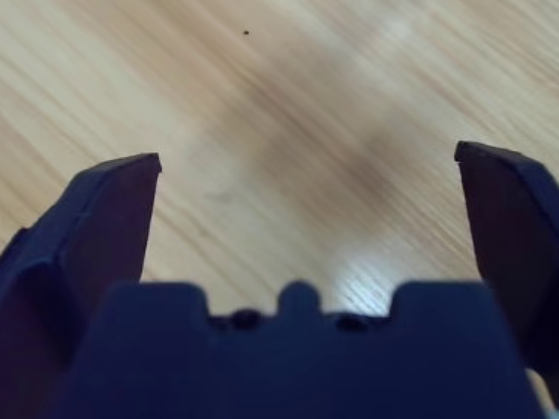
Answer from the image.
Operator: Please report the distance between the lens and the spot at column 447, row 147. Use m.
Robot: 0.229
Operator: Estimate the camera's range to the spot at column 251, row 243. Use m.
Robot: 0.235
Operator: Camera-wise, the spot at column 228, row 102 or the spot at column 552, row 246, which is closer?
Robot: spot at column 552, row 246
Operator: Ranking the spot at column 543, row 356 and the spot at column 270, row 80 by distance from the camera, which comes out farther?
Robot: spot at column 270, row 80
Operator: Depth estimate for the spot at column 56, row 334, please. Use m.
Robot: 0.078
